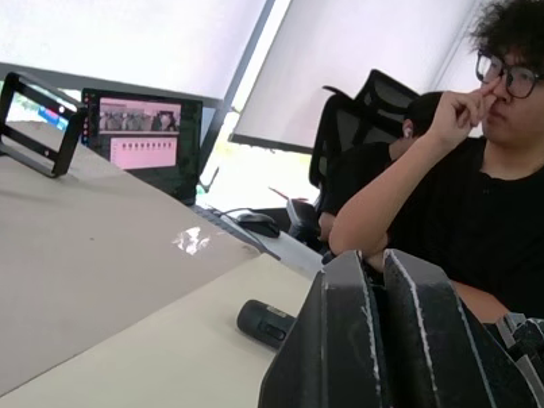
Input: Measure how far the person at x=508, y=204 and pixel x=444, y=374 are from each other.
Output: 96.2 centimetres
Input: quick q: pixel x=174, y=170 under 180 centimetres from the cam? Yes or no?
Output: yes
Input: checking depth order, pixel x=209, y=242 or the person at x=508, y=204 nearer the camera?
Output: pixel x=209, y=242
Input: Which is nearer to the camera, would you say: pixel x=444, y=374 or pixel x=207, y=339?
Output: pixel x=444, y=374
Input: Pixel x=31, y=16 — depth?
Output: 88.4 centimetres
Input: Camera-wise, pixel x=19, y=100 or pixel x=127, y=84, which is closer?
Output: pixel x=19, y=100
